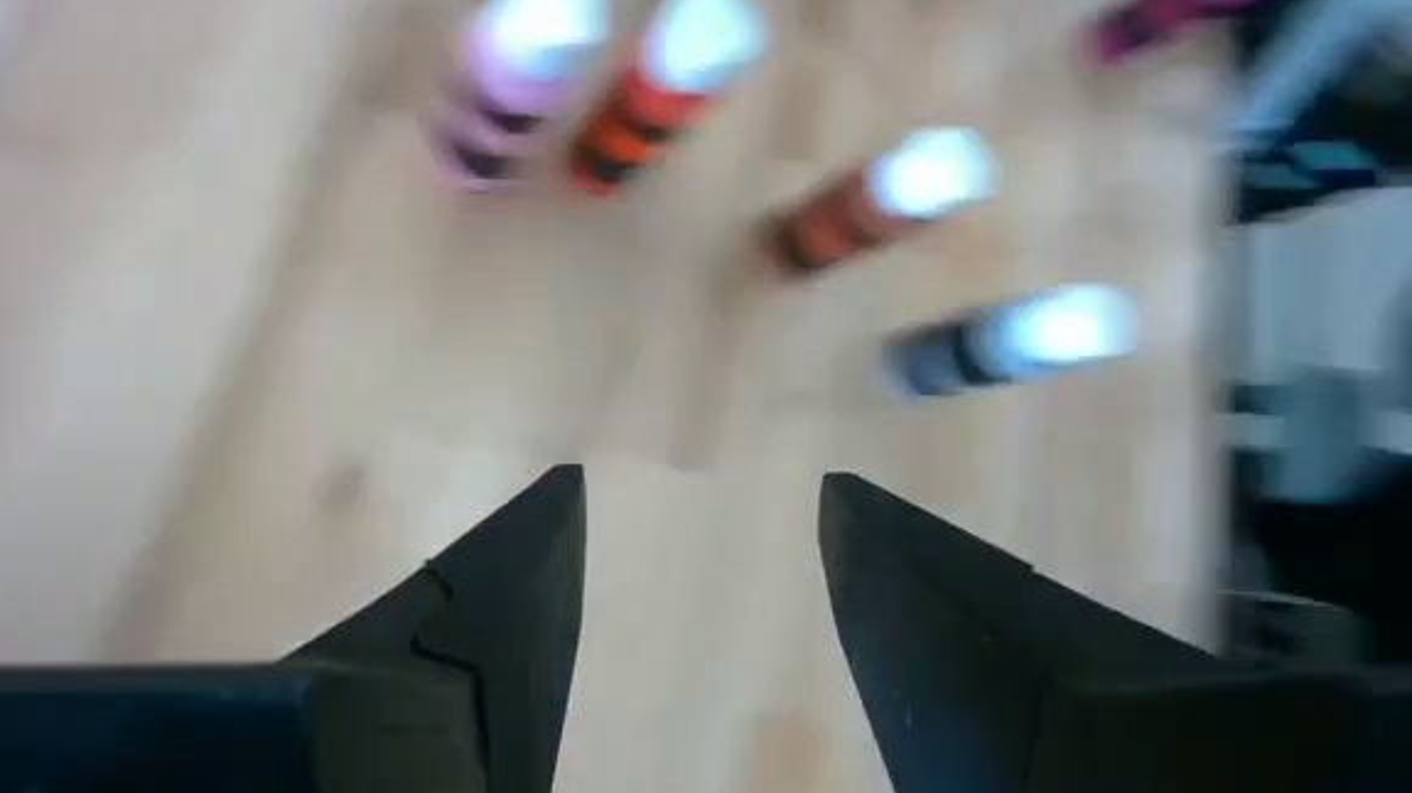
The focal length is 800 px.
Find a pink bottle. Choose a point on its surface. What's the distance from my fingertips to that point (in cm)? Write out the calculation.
Where the fingertips would meet: pixel (707, 502), depth ≈ 11.0 cm
Pink bottle: pixel (536, 38), depth ≈ 21.7 cm
Forward = object depth − fingertip depth = 21.7 − 11.0 = 10.7 cm
Right of the fingertips ≈ -3.7 cm
Down from the fingertips ≈ -10.8 cm
Straight-line distance = √(forward² + right² + down²) = √(10.7² + (-3.7)² + (-10.8)²) = 15.6 cm
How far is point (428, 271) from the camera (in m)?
0.289
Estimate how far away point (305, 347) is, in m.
0.266
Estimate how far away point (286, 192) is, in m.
0.273
